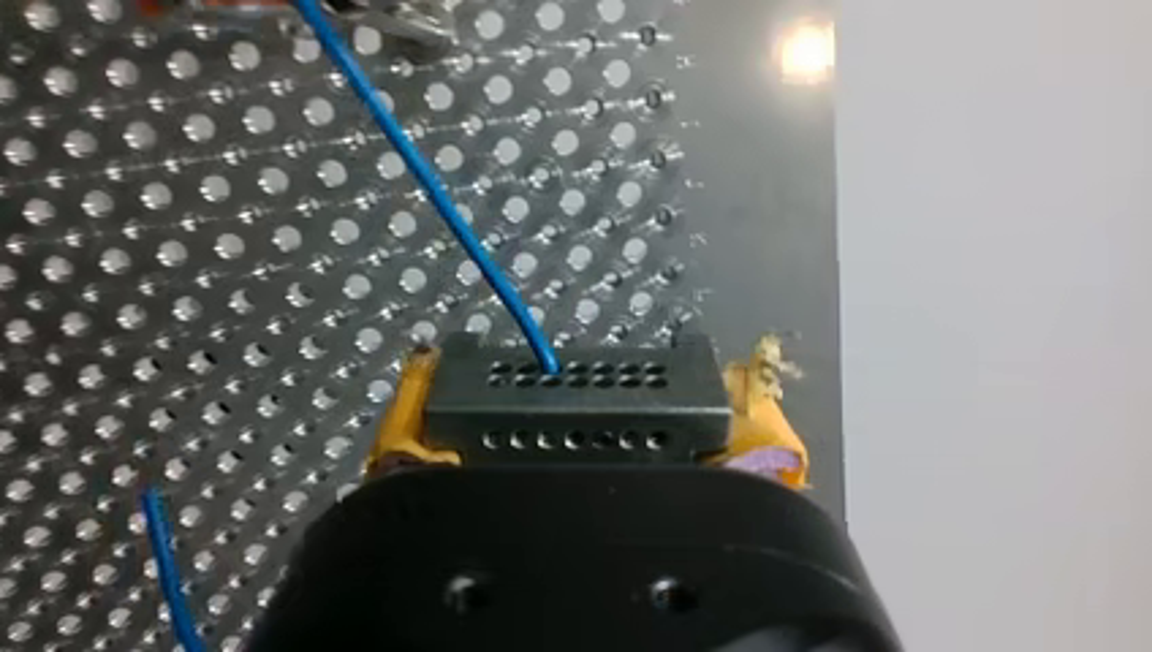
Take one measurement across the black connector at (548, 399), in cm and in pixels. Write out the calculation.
Real span ≈ 4.2 cm
Opposite edges: (428, 398), (726, 402)
Span in pixels = sqrt((726 - 428)^2 + (402 - 398)^2) = 298 px
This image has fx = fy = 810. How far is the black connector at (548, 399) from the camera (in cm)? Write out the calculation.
Distance = focal length * real span / span in pixels = 810 * 4.2 / 298 = 11.4 cm
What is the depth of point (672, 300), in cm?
29.8
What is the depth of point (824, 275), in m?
0.298
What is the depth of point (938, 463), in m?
0.328
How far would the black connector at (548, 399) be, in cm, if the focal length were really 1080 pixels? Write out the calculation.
Distance = focal length * real span / span in pixels = 1080 * 4.2 / 298 = 15.2 cm
